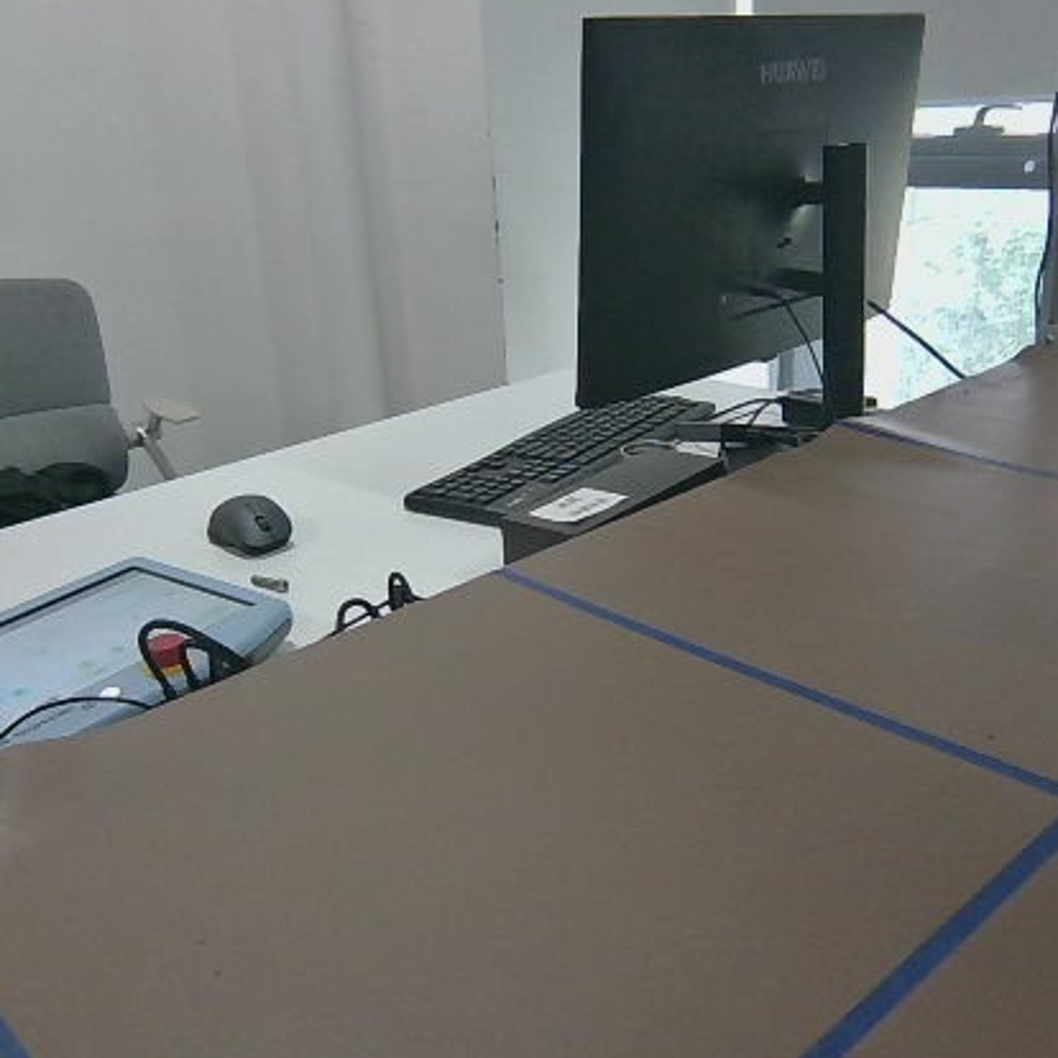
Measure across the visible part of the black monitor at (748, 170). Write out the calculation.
True size: about 30.4 cm
Edges: (743, 361), (753, 16)
Size in the image = sqrt((753 - 743)^2 + (361 - 16)^2) = 345 px
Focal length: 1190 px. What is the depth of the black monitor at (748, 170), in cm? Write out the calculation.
Distance = focal length * true size / size in the image = 1190 * 30.4 / 345 = 104.9 cm
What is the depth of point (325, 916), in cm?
47.9
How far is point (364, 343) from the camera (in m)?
2.660
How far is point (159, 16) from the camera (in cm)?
243.4
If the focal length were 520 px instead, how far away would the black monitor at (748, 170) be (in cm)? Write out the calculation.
Distance = focal length * true size / size in the image = 520 * 30.4 / 345 = 45.8 cm
